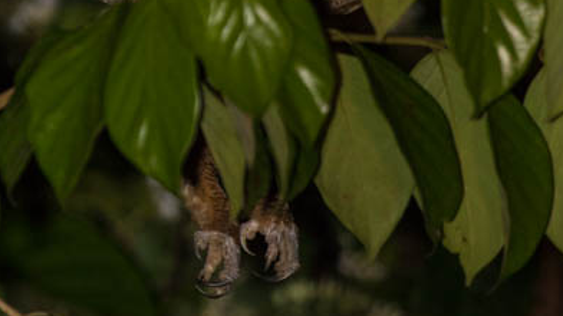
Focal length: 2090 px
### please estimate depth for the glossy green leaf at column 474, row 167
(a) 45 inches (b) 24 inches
(a)

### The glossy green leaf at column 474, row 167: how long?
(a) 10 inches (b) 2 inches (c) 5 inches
(c)

